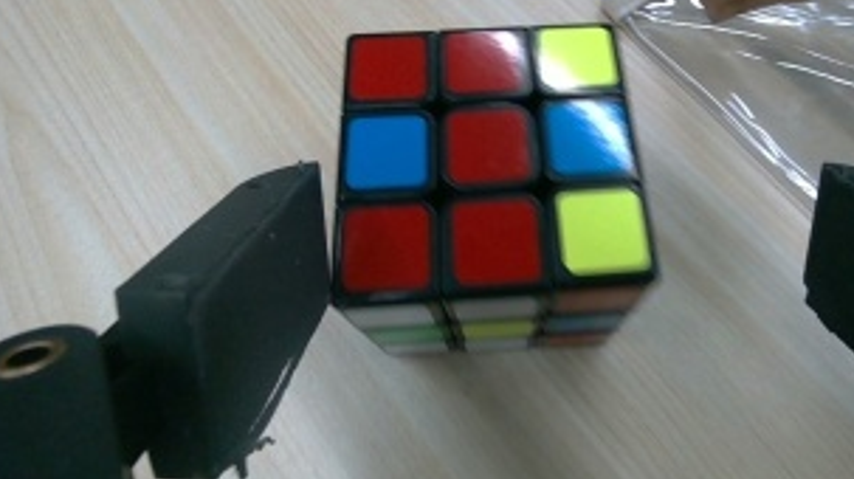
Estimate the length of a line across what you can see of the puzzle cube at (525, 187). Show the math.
Actual size ≈ 5.4 cm
Opposite edges: (340, 195), (639, 183)
Size in pixels = √((639 − 340)² + (195 − 183)²) = 299 px
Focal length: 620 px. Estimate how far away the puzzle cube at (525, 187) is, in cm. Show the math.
Depth = focal length × actual size ÷ size in pixels = 620 × 5.4 ÷ 299 = 11.2 cm
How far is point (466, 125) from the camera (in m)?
0.116
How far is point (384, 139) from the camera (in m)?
0.114
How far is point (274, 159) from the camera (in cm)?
17.5
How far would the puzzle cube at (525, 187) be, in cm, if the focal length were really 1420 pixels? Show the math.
Depth = focal length × actual size ÷ size in pixels = 1420 × 5.4 ÷ 299 = 25.6 cm
